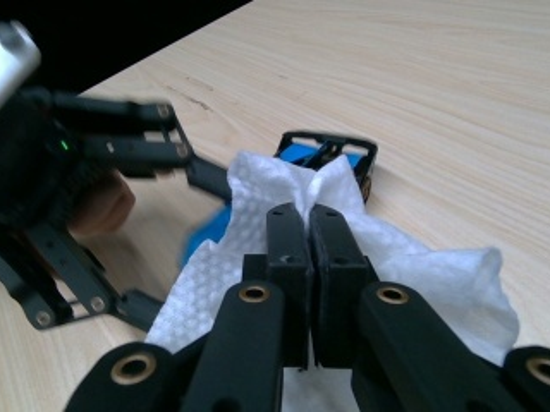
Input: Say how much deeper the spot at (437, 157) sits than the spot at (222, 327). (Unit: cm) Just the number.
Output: 20
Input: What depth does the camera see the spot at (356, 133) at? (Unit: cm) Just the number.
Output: 30
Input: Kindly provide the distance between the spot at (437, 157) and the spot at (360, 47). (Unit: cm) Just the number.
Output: 19
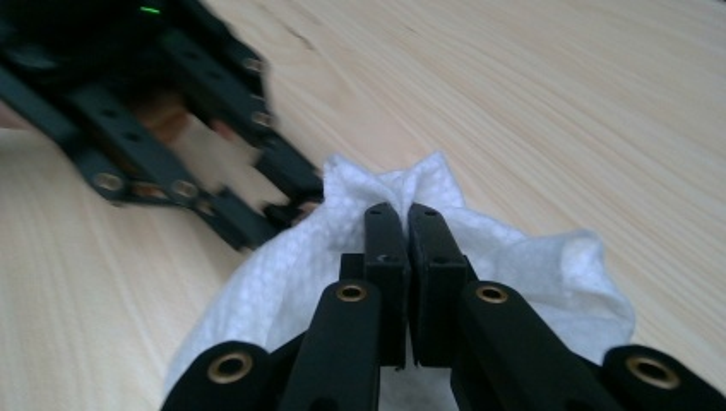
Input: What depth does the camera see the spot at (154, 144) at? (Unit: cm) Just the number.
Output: 13
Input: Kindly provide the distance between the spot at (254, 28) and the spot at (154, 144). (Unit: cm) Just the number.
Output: 23
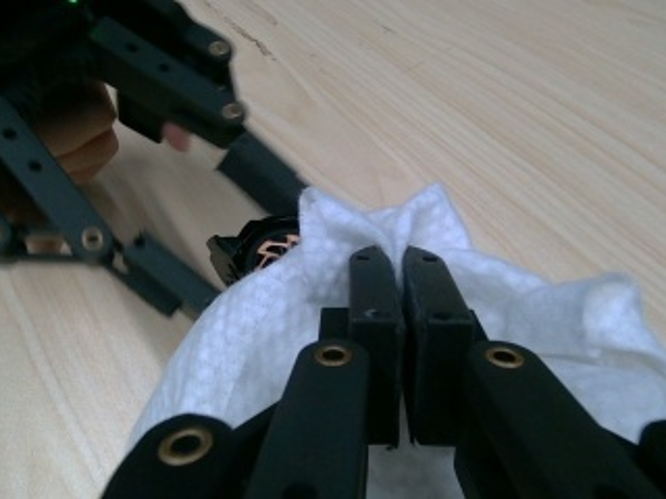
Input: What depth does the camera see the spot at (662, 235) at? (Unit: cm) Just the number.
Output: 20
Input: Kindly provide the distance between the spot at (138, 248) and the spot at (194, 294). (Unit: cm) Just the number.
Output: 2
